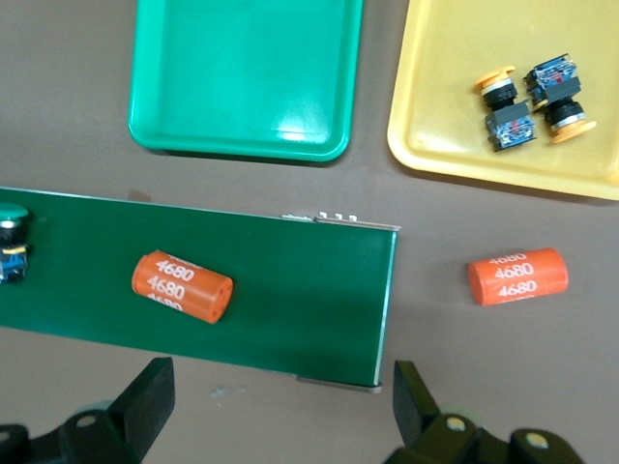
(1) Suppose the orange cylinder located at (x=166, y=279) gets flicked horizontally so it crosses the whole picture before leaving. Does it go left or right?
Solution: right
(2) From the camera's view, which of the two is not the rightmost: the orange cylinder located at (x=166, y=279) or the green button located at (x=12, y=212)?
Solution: the green button
